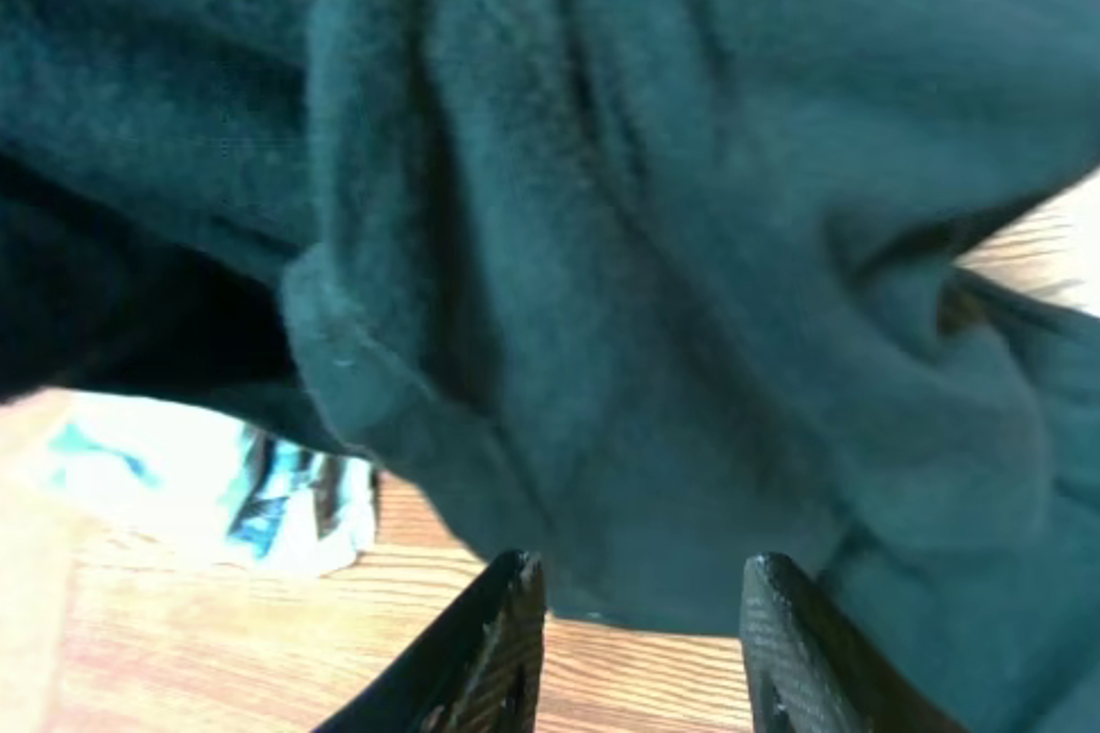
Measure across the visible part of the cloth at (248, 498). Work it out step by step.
Real size ≈ 19.6 cm
Opposite edges: (56, 435), (373, 539)
Size in the image = √((373 - 56)² + (539 - 435)²) = 334 px
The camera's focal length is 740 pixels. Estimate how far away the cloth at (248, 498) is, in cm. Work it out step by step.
Depth = focal length × real size / size in the image = 740 × 19.6 / 334 = 43.4 cm
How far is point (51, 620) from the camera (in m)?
0.635
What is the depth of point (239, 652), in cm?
51.4
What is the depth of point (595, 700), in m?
0.362
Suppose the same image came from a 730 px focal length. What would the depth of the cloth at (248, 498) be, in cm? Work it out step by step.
Depth = focal length × real size / size in the image = 730 × 19.6 / 334 = 42.8 cm
